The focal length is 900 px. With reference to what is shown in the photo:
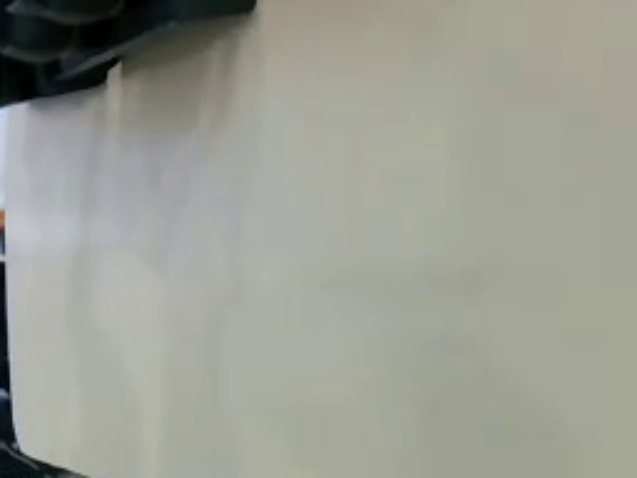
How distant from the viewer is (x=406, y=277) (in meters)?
0.513

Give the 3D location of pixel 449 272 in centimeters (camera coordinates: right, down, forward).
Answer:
(7.1, 1.8, 48.7)

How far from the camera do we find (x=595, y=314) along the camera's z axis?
16.19 inches

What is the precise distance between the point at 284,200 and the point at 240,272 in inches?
2.88

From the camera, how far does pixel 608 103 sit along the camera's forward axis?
411 millimetres

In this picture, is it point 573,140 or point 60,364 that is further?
point 60,364

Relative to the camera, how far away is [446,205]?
0.492 meters

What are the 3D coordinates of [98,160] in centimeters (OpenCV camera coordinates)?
(-21.1, -7.9, 84.9)

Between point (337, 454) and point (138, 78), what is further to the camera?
point (138, 78)

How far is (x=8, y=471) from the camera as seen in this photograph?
309.2cm

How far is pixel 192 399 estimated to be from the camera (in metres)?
0.699

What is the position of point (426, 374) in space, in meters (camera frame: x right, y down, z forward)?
(0.060, 0.075, 0.498)

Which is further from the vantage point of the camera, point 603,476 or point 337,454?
point 337,454

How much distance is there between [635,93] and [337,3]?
23.5 cm

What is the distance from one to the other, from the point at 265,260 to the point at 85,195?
0.315m

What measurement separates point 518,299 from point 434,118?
11.8 cm

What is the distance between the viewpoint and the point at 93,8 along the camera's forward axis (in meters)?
0.600

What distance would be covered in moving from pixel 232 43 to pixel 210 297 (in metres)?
0.192

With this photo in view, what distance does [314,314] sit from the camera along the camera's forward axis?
0.578 metres

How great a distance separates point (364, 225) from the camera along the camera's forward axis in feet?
1.789

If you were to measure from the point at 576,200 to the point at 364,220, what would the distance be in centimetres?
15.5

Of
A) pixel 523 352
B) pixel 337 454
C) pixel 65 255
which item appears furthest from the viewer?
pixel 65 255

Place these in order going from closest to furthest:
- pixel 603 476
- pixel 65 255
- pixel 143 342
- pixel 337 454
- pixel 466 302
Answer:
pixel 603 476 → pixel 466 302 → pixel 337 454 → pixel 143 342 → pixel 65 255
